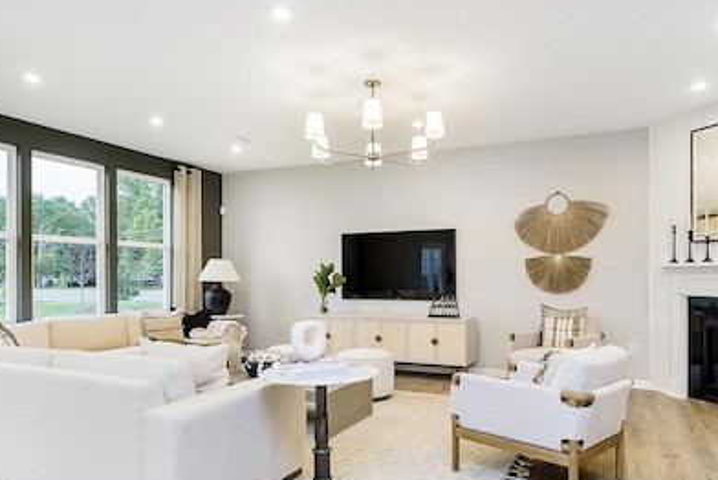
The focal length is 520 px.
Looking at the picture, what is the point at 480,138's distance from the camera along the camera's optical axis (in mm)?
5699

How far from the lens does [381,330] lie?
5989 millimetres

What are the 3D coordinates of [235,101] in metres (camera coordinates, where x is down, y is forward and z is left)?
(-1.15, 4.54, 1.04)

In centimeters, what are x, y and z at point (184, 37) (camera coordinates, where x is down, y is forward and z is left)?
(-123, 335, 108)

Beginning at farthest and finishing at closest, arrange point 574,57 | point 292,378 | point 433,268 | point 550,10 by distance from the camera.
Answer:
1. point 433,268
2. point 574,57
3. point 550,10
4. point 292,378

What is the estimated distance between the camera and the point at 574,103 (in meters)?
4.54

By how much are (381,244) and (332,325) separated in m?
1.18

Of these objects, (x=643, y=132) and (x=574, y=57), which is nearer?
(x=574, y=57)

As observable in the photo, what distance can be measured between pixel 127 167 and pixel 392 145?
3.12 m

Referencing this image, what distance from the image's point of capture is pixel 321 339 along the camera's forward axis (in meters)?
2.83

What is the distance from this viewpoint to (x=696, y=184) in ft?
15.6

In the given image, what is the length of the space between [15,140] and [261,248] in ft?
10.2

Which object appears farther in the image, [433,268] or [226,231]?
[226,231]

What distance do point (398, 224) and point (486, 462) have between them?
147 inches

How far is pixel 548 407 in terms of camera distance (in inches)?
102

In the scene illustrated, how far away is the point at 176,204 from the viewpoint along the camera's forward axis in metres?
6.86

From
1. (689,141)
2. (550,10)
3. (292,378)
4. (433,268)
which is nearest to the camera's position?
(292,378)

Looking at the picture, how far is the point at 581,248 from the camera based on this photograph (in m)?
5.51

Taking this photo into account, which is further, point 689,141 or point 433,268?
point 433,268

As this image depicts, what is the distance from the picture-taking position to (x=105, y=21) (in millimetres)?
3169

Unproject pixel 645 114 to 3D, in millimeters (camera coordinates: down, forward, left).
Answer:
(-1135, 4856, -2637)

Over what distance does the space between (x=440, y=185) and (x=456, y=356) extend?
2.04 meters

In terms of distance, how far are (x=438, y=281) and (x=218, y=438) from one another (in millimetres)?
4188
